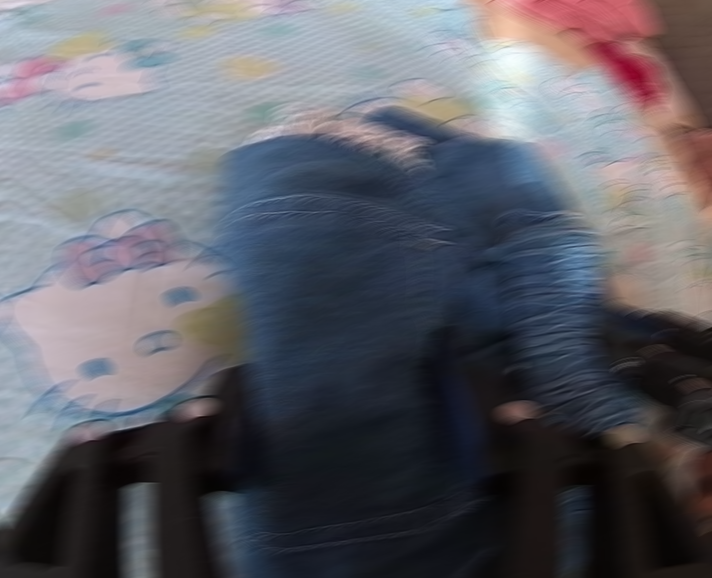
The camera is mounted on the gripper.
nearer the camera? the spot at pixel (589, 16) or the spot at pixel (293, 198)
the spot at pixel (293, 198)
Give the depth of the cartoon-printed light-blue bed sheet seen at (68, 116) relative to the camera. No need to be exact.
14 centimeters
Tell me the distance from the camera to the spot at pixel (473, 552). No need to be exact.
9 centimeters
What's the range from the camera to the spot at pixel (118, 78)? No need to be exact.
16 centimeters
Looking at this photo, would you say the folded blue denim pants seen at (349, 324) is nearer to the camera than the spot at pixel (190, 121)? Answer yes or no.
yes
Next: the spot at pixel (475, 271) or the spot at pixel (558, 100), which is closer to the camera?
the spot at pixel (475, 271)
